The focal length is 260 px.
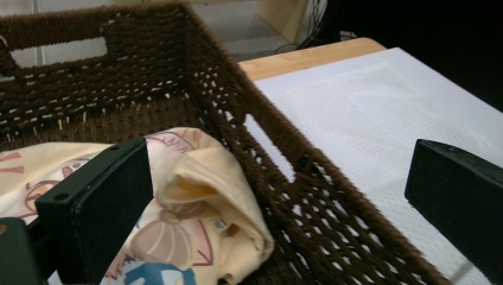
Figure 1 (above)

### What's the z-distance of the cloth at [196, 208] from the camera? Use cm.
That's 20.4 cm.

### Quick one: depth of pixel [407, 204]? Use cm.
Its depth is about 29.4 cm.

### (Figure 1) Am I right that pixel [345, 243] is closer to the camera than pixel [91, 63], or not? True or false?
True

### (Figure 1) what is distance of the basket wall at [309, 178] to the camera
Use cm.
18.6 cm from the camera.

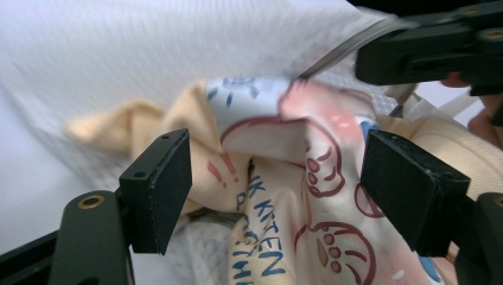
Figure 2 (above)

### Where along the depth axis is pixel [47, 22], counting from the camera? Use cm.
Pixel [47, 22] sits about 20.2 cm away.

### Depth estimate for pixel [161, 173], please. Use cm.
Approximately 7.4 cm.

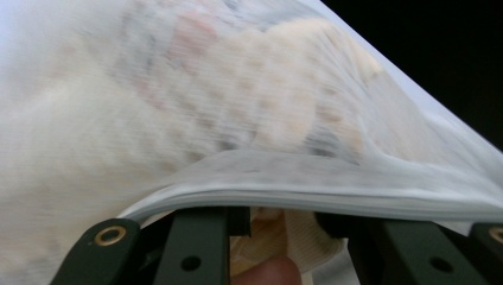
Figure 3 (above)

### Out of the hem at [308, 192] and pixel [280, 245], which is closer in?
The hem at [308, 192].

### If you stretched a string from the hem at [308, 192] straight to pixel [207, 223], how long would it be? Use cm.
They're about 2.7 cm apart.

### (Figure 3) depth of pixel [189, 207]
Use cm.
It's roughly 6.7 cm from the lens.

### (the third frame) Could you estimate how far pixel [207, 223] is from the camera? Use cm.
Its depth is about 6.2 cm.

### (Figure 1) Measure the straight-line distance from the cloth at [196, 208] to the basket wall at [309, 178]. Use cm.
Roughly 9.1 cm in a straight line.

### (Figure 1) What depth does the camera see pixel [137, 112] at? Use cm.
Maybe 32.6 cm.

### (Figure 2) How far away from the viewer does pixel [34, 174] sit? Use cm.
It's roughly 14.3 cm from the lens.

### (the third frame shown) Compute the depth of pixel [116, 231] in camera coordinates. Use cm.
I'd estimate 6.0 cm.

